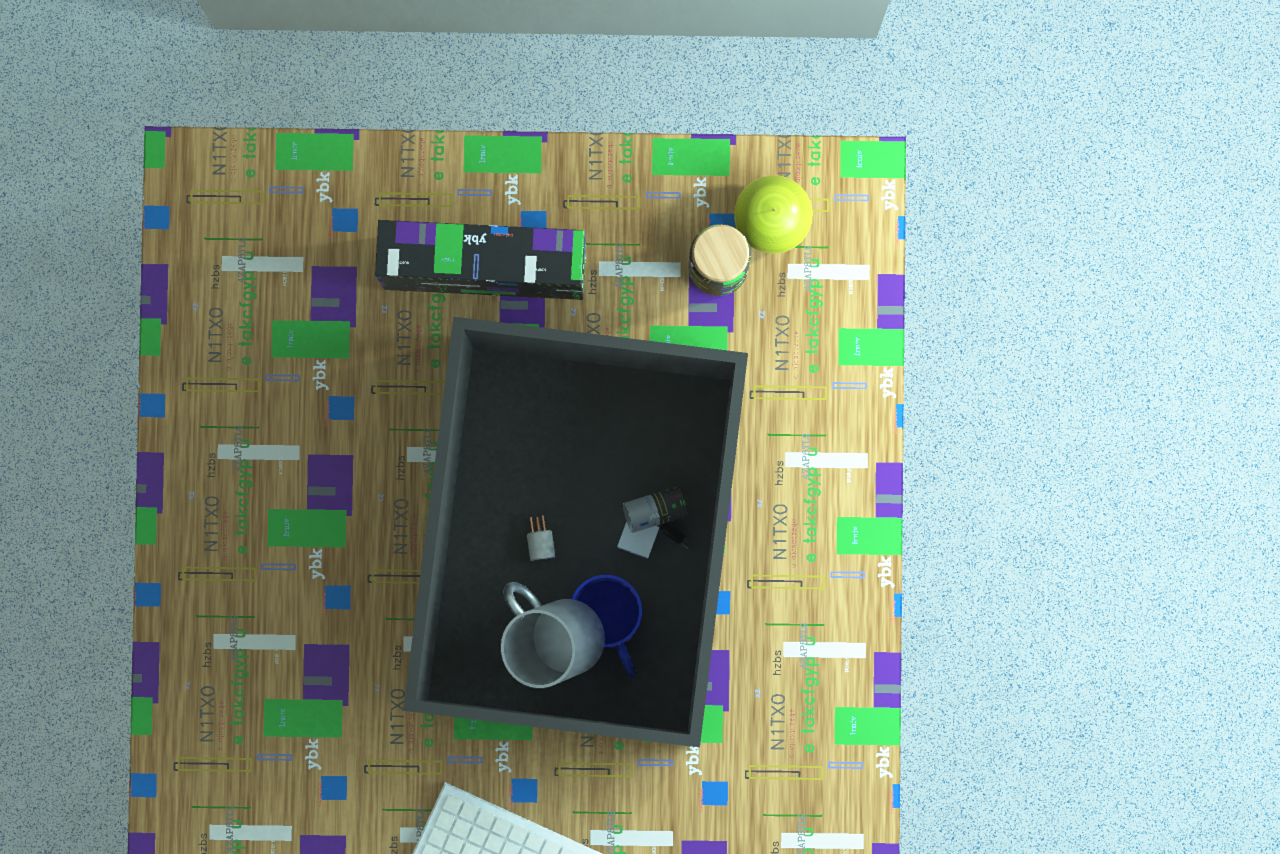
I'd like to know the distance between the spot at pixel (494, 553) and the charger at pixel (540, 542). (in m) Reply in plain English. A string stretched from the spot at pixel (494, 553) to the charger at pixel (540, 542) would measure 0.06m.
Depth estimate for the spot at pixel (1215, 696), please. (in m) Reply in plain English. From the lens, the spot at pixel (1215, 696) is about 4.75m away.
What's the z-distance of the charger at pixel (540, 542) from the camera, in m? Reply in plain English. The charger at pixel (540, 542) has a depth from the camera of 4.00m.
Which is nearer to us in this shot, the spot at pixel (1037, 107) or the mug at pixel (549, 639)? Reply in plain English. In the comparison between the spot at pixel (1037, 107) and the mug at pixel (549, 639), the closer to the camera is the mug at pixel (549, 639).
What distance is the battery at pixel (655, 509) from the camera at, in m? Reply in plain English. Looking through the camera, the battery at pixel (655, 509) is about 3.98m away.
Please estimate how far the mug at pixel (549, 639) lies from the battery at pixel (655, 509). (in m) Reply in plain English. In the real scene, the mug at pixel (549, 639) and the battery at pixel (655, 509) are separated by 0.18m, point to point.
